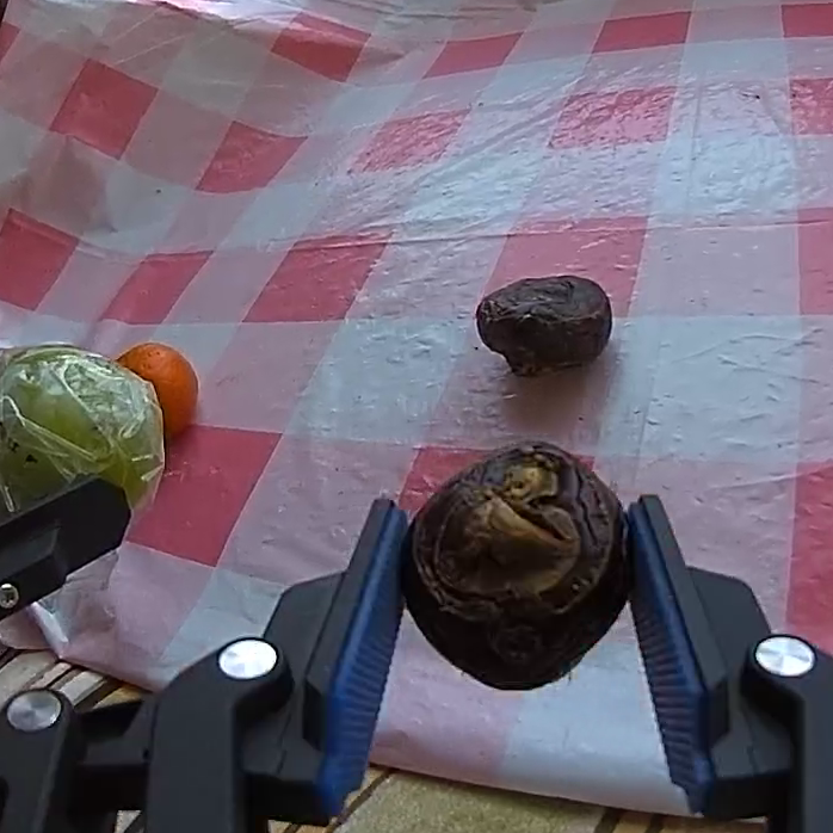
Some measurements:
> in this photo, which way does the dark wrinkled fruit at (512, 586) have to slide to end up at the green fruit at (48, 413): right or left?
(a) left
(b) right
(a)
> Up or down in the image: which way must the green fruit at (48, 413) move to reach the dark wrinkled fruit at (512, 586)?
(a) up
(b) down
(b)
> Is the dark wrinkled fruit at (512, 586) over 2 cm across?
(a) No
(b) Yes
(b)
